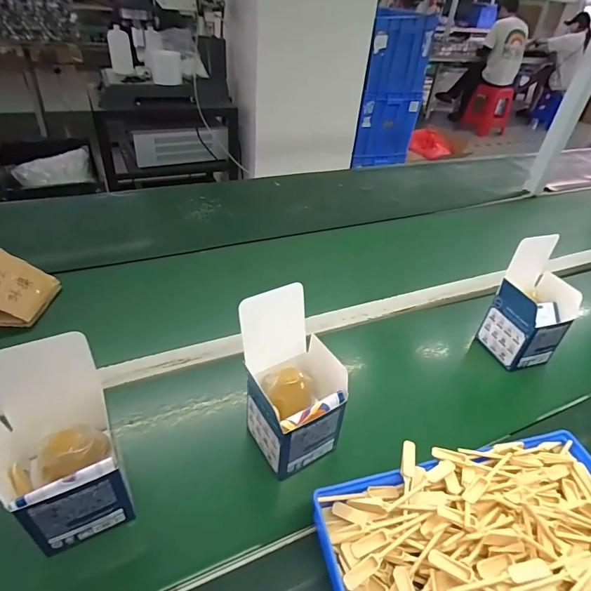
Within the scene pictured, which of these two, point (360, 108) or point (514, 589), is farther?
point (360, 108)

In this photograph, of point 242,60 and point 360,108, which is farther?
point 360,108

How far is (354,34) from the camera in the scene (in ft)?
6.869

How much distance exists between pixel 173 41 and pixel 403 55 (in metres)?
1.214

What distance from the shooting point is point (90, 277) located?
698 millimetres

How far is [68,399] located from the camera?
37.7cm

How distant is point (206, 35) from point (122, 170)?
799 millimetres

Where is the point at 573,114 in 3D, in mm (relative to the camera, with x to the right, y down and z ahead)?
(718, -467, 1025)

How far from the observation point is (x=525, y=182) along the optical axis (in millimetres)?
1148

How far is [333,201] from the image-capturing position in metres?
1.037

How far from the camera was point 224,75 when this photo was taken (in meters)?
2.126

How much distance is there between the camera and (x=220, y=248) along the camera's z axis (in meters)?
0.828

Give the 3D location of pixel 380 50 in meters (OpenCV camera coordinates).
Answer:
(0.460, -1.331, 2.158)

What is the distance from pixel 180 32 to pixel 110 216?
142.2 cm

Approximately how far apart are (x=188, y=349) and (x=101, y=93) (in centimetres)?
183.1

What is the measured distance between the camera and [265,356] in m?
0.441

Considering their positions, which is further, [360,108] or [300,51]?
[360,108]

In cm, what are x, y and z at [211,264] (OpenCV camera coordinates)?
(-17.3, -6.3, 81.7)

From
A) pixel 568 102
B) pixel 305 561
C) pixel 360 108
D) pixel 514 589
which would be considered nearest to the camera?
pixel 514 589

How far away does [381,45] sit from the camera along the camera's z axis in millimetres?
2142

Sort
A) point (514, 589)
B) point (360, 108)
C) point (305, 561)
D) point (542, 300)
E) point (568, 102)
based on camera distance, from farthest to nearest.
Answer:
point (360, 108), point (568, 102), point (542, 300), point (305, 561), point (514, 589)

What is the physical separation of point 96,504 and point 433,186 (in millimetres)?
1100

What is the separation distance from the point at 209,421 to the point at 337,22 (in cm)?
220.7
